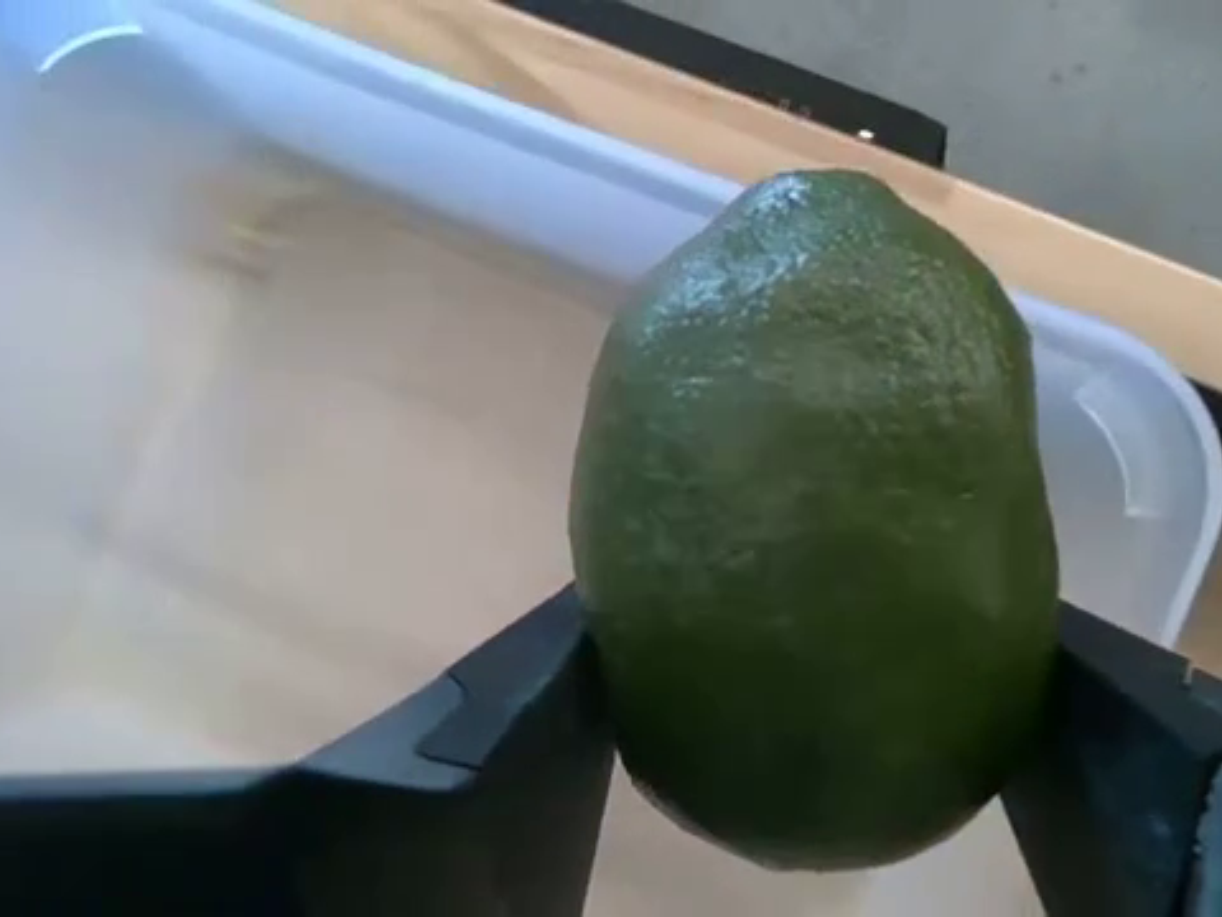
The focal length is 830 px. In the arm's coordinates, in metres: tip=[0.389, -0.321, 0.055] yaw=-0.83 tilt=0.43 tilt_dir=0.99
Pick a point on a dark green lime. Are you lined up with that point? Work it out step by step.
Dark green lime: at (818, 510)
Where the gripper would land: (808, 601)
Gap right in the image: about 0.002 m
Gap up in the image: about 0.012 m
Image right, in the arm's axes = (cos(yaw), sin(yaw)) = (cos(-0.83), sin(-0.83)) = (0.675, -0.738)
Image up, in the arm's axes = (-sin(yaw), cos(yaw)) = (0.738, 0.675)
Move = gap right * image right + gap up * image up = 0.002 * (0.675, -0.738) + 0.012 * (0.738, 0.675) = (0.010, 0.007) m
Target = tip + move = (0.389, -0.321) + (0.010, 0.007) = (0.399, -0.314) m
Length of the move = sqrt(0.010^2 + 0.007^2) = 0.012 m
Lined up (within 0.02 m)? 0.012 < 0.02, so yes
